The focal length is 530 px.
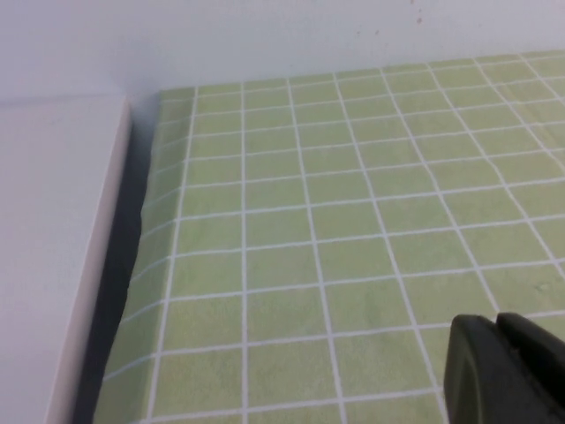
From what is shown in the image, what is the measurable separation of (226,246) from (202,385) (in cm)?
11.6

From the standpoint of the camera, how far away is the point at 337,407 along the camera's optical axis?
11.22 inches

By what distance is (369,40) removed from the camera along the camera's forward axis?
57.7cm

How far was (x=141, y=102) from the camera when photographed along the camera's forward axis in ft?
1.997

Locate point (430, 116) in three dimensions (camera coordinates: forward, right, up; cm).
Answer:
(51.1, 14.4, 9.8)

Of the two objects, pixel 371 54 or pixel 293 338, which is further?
pixel 371 54

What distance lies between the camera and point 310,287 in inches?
13.81

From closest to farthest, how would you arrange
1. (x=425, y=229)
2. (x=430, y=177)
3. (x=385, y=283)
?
(x=385, y=283), (x=425, y=229), (x=430, y=177)

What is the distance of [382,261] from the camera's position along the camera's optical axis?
0.365 m

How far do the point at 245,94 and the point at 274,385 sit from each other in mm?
361

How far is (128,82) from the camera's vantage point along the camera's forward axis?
59.2 cm

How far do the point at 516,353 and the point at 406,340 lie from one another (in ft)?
0.754

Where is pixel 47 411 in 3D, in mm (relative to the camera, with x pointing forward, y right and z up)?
(306, -132, -110)

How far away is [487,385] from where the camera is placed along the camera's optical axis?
0.269 ft

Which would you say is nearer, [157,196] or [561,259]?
[561,259]

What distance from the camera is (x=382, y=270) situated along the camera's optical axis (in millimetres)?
358

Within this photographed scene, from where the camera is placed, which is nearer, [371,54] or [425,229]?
[425,229]

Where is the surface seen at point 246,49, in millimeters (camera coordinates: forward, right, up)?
(576, -35, 182)

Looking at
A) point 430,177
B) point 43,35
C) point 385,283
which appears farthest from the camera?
point 43,35

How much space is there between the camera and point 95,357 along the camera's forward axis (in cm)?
39.2

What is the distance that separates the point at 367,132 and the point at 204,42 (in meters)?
0.205

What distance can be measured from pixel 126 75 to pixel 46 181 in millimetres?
168

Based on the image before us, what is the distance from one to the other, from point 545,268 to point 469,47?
1.079 feet
